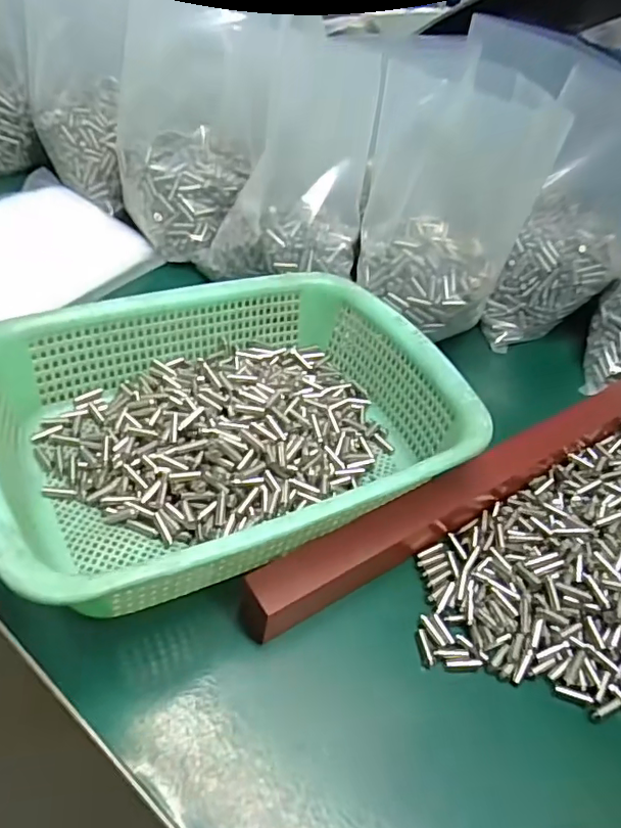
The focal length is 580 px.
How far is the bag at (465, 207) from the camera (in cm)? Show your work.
Edges: (501, 64), (386, 302)
Real size ≈ 22.7 cm
Apparent size = √((501 - 386)² + (302 - 64)²) = 264 px
Distance from the camera = focal length · real size / apparent size = 580 · 22.7 / 264 = 49.9 cm
